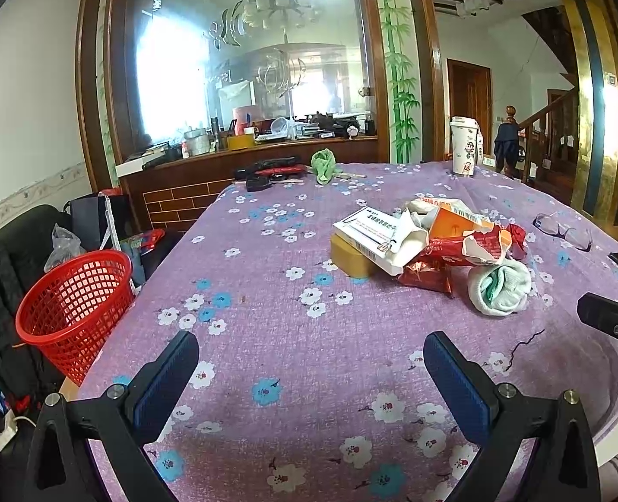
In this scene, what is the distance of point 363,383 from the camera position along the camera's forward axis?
0.169 m

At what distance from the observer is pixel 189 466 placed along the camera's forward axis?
0.109 meters

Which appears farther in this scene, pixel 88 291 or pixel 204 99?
pixel 204 99

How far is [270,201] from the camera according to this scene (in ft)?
1.877

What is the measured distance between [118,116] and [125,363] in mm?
1330

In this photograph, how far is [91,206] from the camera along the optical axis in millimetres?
852

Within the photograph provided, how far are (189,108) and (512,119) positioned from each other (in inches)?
125.69

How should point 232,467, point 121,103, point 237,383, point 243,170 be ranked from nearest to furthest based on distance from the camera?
1. point 232,467
2. point 237,383
3. point 243,170
4. point 121,103

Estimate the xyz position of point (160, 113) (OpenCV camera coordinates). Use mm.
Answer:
(-768, -713, 1086)

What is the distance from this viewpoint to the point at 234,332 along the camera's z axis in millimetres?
229

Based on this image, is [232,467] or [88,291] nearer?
[232,467]

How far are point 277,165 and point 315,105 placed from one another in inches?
20.17

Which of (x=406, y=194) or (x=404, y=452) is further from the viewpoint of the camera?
(x=406, y=194)

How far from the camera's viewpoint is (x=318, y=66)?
3.130ft

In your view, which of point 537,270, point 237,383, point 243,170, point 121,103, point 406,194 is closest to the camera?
point 237,383

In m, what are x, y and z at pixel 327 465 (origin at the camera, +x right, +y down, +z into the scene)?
(0.010, 0.119, 0.112)

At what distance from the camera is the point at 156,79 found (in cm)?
99.9

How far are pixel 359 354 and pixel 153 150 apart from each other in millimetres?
1261

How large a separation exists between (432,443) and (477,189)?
623 millimetres

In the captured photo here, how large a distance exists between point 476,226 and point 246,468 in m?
0.318

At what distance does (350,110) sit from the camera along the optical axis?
1047mm

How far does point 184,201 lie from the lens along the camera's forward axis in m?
1.066

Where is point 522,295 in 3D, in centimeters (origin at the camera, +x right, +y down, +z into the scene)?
(19.7, 4.0, 18.4)
